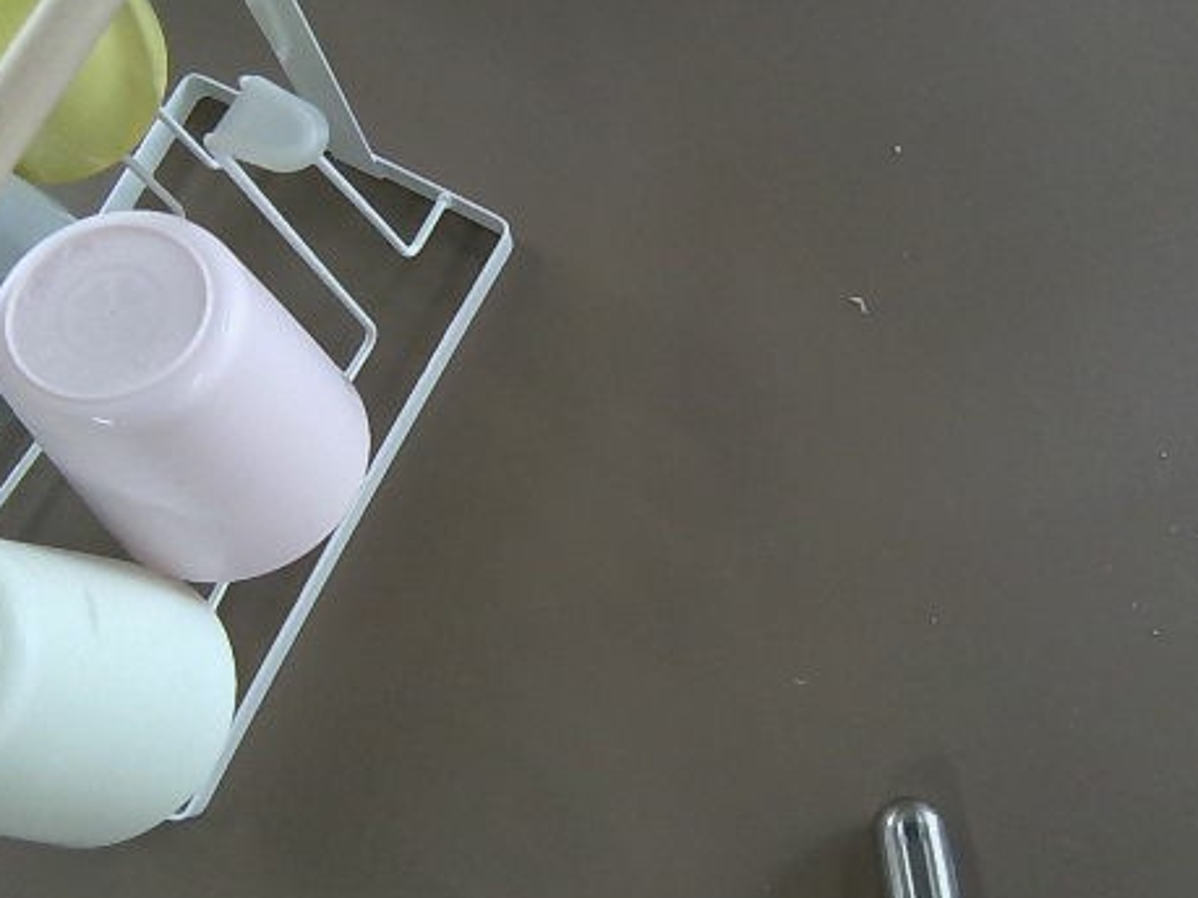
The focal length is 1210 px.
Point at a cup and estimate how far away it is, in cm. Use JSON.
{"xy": [48, 693], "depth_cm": 25.8}
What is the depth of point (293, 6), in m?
0.344
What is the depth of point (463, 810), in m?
0.406
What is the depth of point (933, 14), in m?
0.475
